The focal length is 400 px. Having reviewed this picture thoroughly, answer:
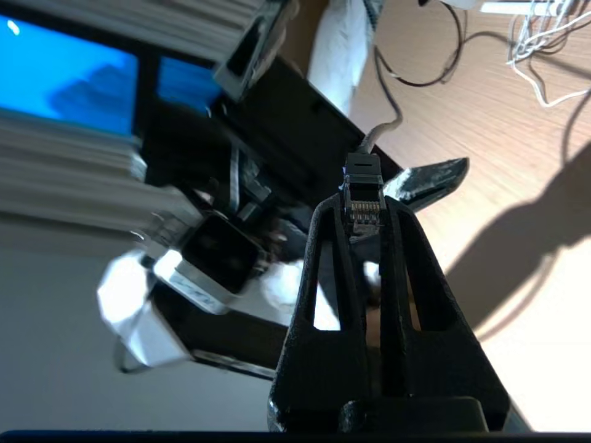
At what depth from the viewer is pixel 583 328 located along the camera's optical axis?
1.176 feet

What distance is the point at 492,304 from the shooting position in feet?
1.57

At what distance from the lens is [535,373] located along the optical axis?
0.40 meters

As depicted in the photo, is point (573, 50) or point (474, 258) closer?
point (573, 50)

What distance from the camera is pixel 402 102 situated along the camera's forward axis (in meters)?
0.83

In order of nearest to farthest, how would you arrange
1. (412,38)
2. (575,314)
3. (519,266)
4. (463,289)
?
(575,314), (519,266), (463,289), (412,38)

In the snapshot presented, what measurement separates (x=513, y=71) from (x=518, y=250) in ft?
0.81

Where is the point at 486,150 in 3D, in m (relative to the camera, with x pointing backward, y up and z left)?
(-0.542, 0.101, -0.273)

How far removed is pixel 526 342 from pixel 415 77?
1.841 feet

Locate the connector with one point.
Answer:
[362,213]

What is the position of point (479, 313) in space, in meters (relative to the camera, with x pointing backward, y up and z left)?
(-0.499, -0.121, -0.243)

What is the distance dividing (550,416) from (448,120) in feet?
1.49

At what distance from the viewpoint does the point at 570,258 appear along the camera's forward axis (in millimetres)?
384

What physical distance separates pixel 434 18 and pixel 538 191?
47.2 cm

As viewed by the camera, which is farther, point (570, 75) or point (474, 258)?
point (474, 258)

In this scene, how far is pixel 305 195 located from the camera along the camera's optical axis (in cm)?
23.1

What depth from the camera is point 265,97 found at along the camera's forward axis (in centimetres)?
21.8

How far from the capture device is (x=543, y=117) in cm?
44.9
